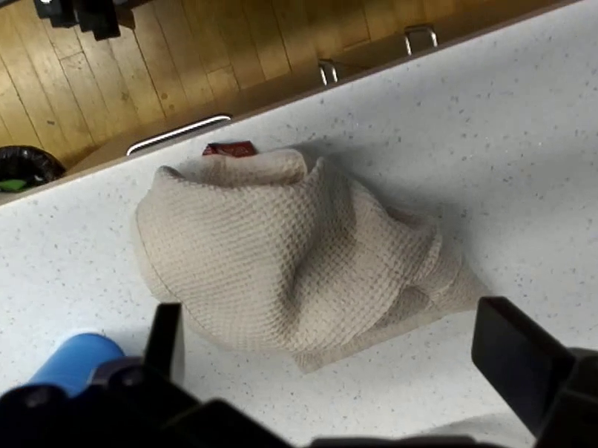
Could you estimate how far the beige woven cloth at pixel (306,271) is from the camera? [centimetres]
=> 33.6 centimetres.
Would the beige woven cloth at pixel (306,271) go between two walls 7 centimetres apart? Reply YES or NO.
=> NO.
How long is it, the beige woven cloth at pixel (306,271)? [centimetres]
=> 21.1 centimetres.
